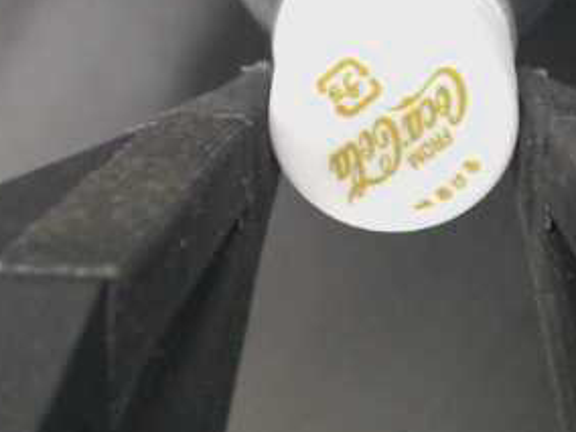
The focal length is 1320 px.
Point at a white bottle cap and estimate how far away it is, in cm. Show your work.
Position in the image: (392, 108)
Edges: (270, 81), (516, 81)
Span in the image = 516 − 270 = 246 px
Physical span ≈ 2.8 cm
Depth = focal length × physical span / span in the image = 1320 × 2.8 / 246 = 15.0 cm
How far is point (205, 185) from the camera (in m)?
0.116
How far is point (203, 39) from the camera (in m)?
0.362
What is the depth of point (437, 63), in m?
0.147
